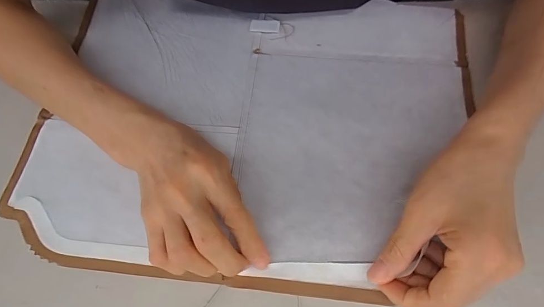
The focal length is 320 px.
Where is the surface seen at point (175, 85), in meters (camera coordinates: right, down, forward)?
(-0.101, -0.071, 0.332)

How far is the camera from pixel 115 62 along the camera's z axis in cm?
34.5

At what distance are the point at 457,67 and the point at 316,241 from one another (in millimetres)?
234

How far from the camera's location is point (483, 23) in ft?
1.121

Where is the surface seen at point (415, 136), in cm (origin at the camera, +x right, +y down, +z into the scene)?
(13.2, -1.6, 28.9)

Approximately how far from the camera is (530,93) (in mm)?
222

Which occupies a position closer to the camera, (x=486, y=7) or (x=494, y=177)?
(x=494, y=177)

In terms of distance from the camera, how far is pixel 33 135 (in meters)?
0.306

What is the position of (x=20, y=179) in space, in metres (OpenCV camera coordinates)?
(-0.226, 0.023, 0.286)

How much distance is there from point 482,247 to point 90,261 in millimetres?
274

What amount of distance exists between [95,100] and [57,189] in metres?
0.087

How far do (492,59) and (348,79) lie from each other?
0.150m

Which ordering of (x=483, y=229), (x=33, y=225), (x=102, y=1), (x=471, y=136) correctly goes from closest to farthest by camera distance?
(x=483, y=229)
(x=471, y=136)
(x=33, y=225)
(x=102, y=1)

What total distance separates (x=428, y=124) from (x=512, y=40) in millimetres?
96

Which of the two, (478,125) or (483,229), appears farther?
(478,125)

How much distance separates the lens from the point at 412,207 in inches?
8.43

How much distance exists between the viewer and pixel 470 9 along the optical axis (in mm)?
350

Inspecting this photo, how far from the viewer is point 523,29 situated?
0.269 meters

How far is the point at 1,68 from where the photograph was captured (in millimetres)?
276

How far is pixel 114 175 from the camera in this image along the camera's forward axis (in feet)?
0.929

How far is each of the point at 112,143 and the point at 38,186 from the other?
8.3 cm

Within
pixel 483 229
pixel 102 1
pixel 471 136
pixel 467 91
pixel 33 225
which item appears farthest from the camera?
pixel 102 1

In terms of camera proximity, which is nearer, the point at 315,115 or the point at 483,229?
the point at 483,229
